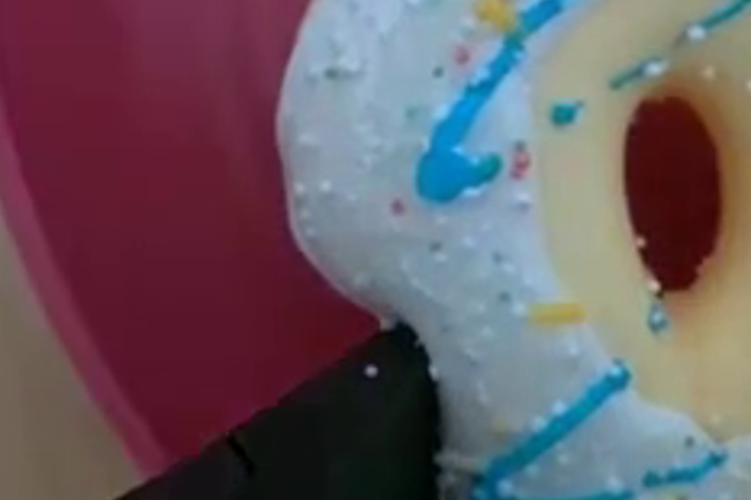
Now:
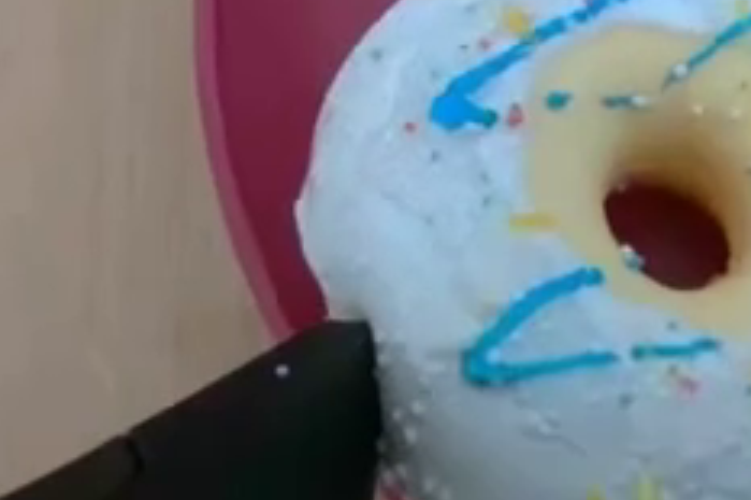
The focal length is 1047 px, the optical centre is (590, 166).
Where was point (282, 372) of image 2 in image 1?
on the gripper
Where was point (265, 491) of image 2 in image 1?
on the gripper
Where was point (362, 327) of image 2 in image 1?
on the gripper
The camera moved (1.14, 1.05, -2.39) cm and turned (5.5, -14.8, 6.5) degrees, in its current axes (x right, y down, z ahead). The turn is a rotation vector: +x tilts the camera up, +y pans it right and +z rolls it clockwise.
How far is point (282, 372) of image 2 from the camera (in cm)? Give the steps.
Same point in image 1: it moves with the camera, so can't triangulate
Depth ≈ 8.6 cm
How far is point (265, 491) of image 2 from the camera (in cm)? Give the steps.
Same point in image 1: it moves with the camera, so can't triangulate
Depth ≈ 7.5 cm
